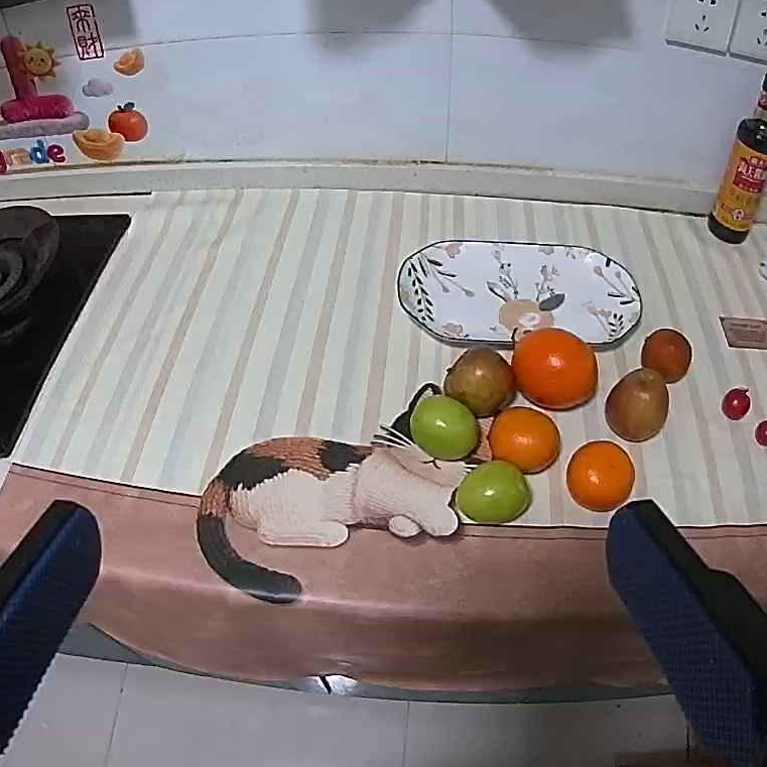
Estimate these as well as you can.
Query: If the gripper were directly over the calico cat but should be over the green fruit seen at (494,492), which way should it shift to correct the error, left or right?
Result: Right
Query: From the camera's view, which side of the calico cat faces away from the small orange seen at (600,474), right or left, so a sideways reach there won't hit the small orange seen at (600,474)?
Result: Left
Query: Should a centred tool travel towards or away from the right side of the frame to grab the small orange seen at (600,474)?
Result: Towards
